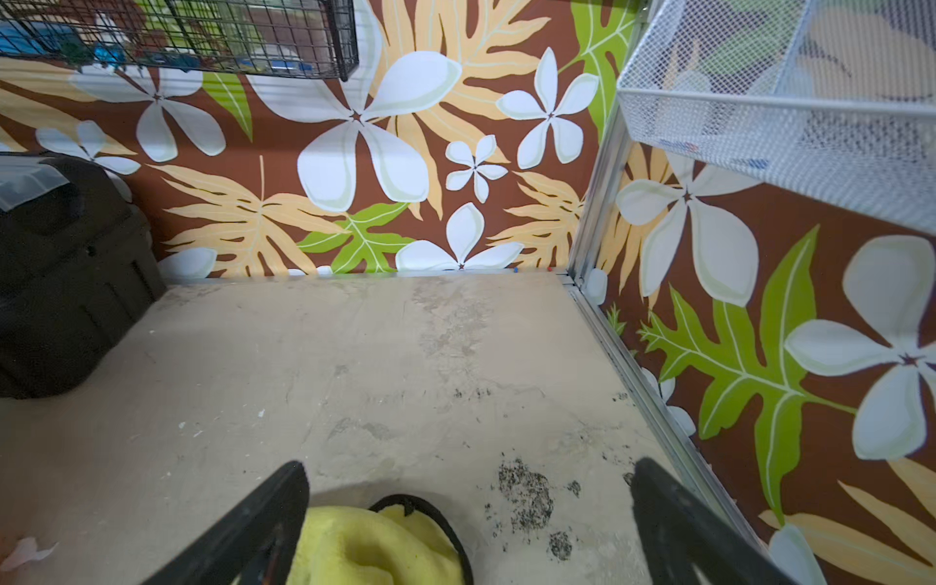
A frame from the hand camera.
cloth pixel: x=364, y=547
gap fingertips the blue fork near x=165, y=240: Not in this picture.
